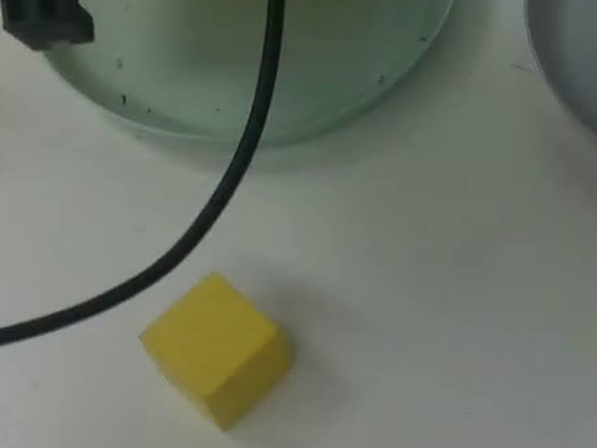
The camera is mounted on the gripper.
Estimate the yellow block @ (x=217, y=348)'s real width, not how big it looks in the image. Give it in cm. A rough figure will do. 5 centimetres
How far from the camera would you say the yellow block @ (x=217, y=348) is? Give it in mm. 426 millimetres
